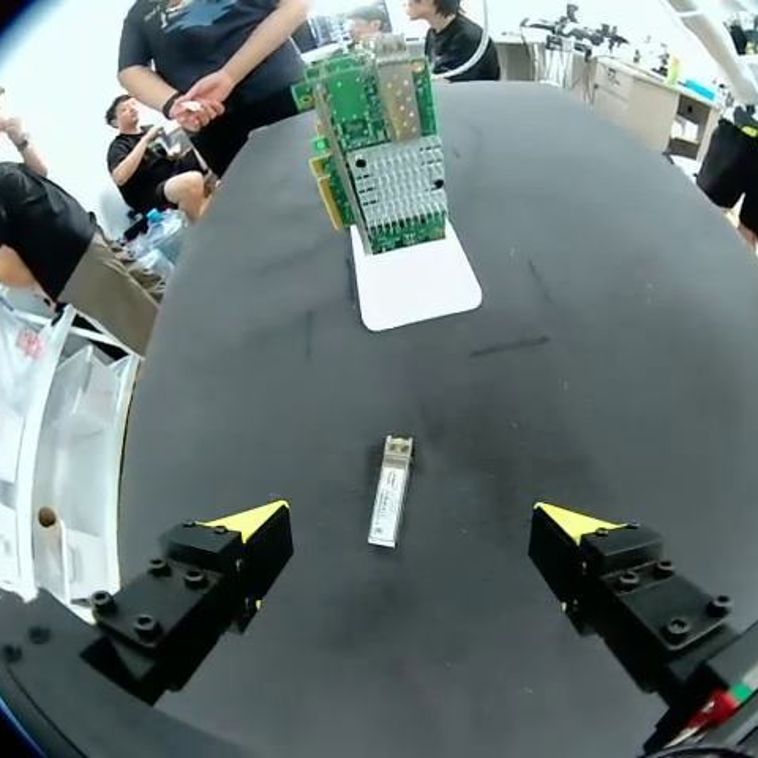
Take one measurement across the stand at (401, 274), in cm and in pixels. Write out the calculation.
Physical size ≈ 8.3 cm
Edges: (355, 281), (469, 265)
Size in the image = sqrt((469 - 355)^2 + (281 - 265)^2) = 115 px
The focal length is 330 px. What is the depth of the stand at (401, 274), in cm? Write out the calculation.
Distance from the camera = focal length * physical size / size in the image = 330 * 8.3 / 115 = 23.8 cm
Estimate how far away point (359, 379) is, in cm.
19.9
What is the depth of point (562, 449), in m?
0.16
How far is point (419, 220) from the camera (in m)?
0.18
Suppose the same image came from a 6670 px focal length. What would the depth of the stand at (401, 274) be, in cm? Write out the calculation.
Distance from the camera = focal length * physical size / size in the image = 6670 * 8.3 / 115 = 481.4 cm
